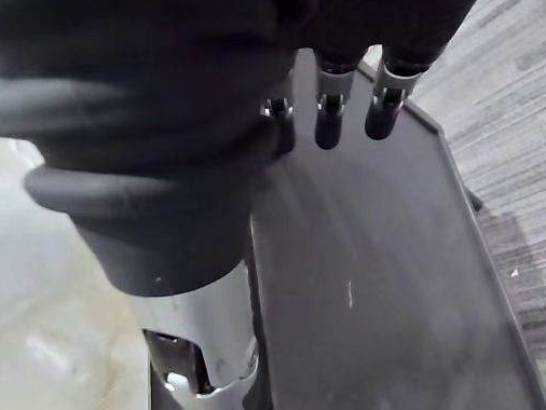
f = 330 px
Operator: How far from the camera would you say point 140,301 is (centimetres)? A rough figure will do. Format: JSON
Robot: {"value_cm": 7}
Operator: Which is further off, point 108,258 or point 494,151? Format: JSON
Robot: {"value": "point 494,151"}
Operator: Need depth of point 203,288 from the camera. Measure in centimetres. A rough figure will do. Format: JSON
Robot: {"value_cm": 7}
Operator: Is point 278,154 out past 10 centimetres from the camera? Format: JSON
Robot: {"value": true}
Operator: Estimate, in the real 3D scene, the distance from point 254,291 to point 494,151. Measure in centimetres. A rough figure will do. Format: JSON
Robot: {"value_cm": 70}
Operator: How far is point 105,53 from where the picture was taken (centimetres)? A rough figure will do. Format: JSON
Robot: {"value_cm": 4}
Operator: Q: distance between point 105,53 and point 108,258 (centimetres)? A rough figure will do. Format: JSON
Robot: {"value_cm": 4}
